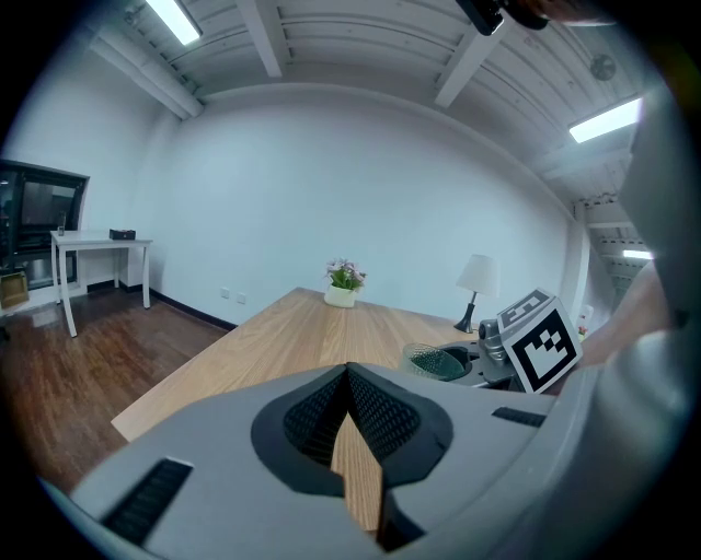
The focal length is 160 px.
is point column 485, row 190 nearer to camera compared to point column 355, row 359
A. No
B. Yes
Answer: A
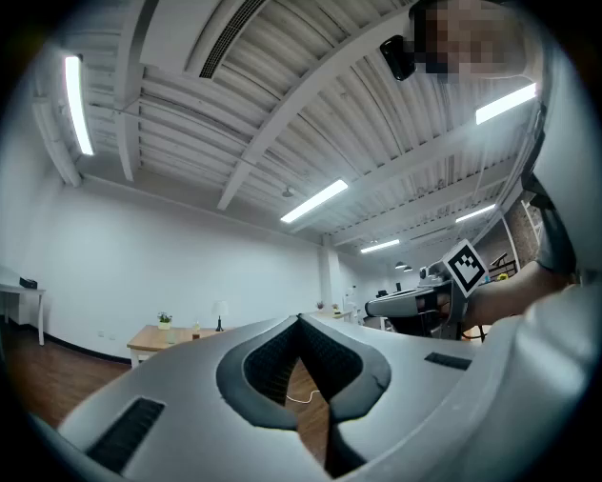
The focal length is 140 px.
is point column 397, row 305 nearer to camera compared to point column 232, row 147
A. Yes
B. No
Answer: A
